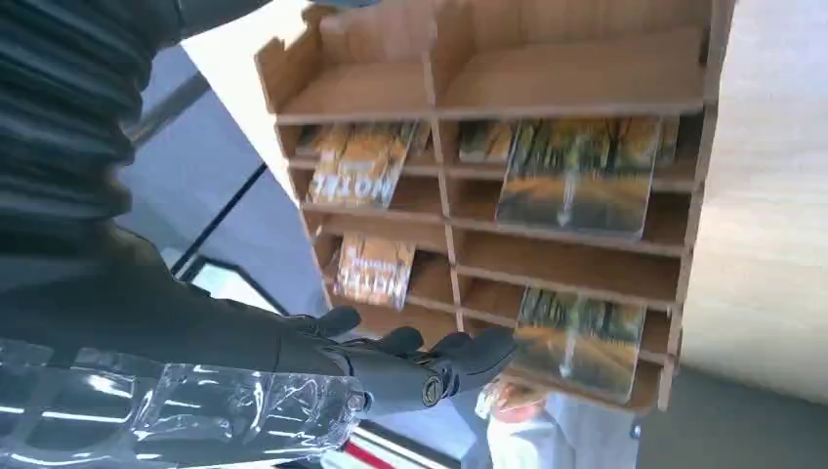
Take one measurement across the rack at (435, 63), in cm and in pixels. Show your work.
Physical size: about 19.6 cm
Opposite edges: (281, 146), (700, 208)
Apparent size = sqrt((700 - 281)^2 + (208 - 146)^2) = 424 px
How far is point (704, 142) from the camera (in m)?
0.132
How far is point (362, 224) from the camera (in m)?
0.247
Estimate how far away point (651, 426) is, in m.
0.363
